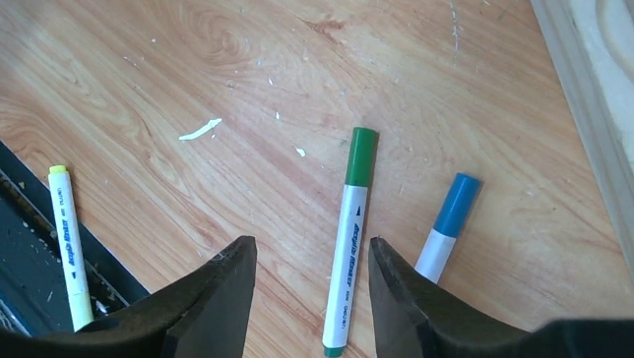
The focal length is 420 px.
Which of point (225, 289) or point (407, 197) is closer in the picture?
point (225, 289)

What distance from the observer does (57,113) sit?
12.60 inches

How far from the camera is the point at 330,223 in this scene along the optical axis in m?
0.233

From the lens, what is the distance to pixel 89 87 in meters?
0.308

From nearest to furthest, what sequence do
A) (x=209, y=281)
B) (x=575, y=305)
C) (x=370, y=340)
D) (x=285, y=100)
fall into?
1. (x=209, y=281)
2. (x=575, y=305)
3. (x=370, y=340)
4. (x=285, y=100)

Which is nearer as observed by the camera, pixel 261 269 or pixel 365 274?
pixel 365 274

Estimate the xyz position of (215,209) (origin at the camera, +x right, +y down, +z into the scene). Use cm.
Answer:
(-6.3, 1.9, 26.3)

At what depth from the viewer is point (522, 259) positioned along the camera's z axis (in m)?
0.196

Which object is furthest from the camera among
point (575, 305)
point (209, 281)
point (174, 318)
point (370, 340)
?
point (370, 340)

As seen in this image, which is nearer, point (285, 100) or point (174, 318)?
point (174, 318)

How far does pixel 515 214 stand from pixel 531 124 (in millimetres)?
43

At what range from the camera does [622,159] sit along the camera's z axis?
0.469ft

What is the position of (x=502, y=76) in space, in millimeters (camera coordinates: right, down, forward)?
(89, -49, 202)

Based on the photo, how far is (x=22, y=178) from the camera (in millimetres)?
337

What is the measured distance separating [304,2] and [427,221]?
0.141 m

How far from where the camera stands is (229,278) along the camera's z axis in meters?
0.106

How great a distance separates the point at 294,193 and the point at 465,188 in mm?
94

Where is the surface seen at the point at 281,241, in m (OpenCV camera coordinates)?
(-0.021, 0.036, 0.245)

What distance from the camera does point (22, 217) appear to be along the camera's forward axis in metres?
0.336

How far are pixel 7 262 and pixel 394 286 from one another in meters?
0.357

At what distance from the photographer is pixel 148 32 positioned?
28.8 centimetres

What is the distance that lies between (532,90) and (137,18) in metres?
0.252

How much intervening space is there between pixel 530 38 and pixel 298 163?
132 millimetres
